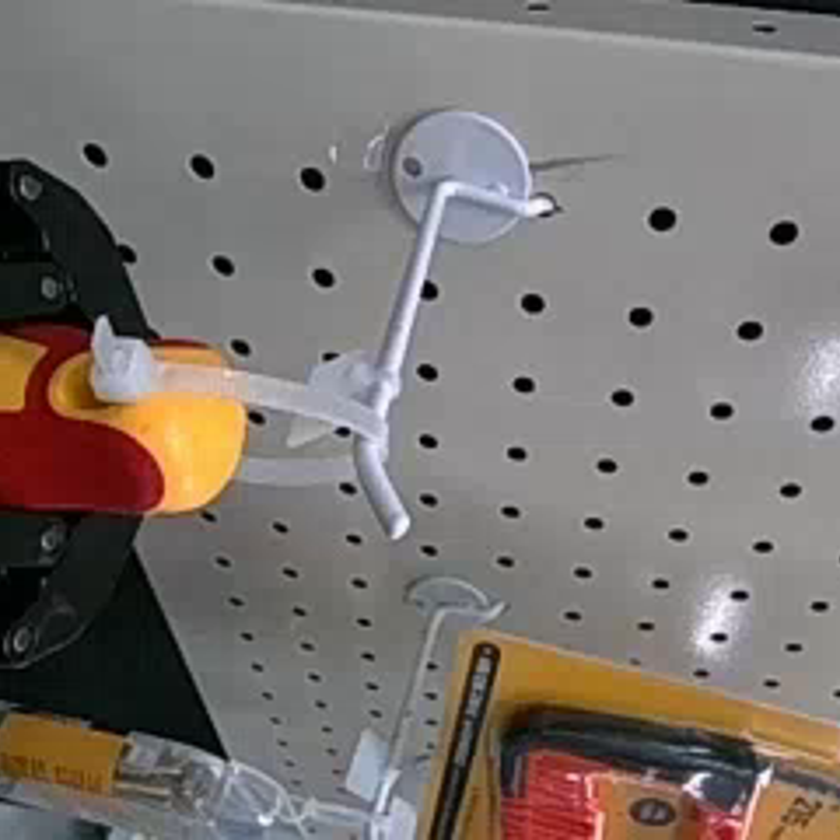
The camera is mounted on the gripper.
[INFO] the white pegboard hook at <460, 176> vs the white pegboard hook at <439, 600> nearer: The white pegboard hook at <460, 176>.
